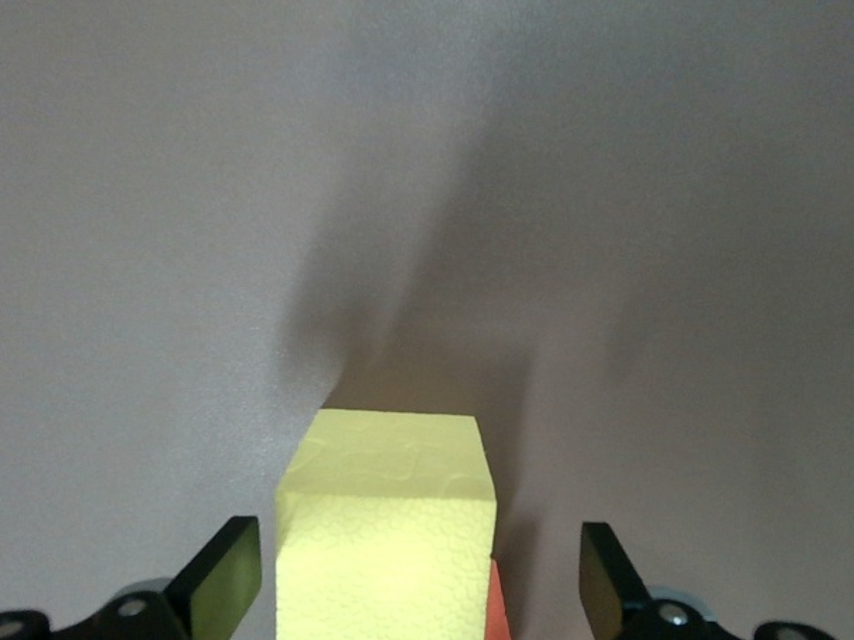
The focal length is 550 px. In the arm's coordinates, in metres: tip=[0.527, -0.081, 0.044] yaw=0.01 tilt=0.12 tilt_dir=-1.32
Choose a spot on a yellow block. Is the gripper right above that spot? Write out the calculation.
Yellow block: at (387, 556)
Where the gripper would land: (420, 549)
Error right in the picture ≈ -0.008 m
Error up in the picture ≈ 0.007 m
Picture right, in the arm's axes = (cos(yaw), sin(yaw)) = (cos(0.01), sin(0.01)) = (1.000, 0.010)
Picture up, in the arm's axes = (-sin(yaw), cos(yaw)) = (-0.010, 1.000)
Move = error right * picture right + error up * picture up = -0.008 * (1.000, 0.010) + 0.007 * (-0.010, 1.000) = (-0.008, 0.007) m
Target = tip + move = (0.527, -0.081) + (-0.008, 0.007) = (0.519, -0.074) m
Length of the move = sqrt((-0.008)^2 + 0.007^2) = 0.011 m
Lined up (within 0.02 m)? 0.011 < 0.02, so yes
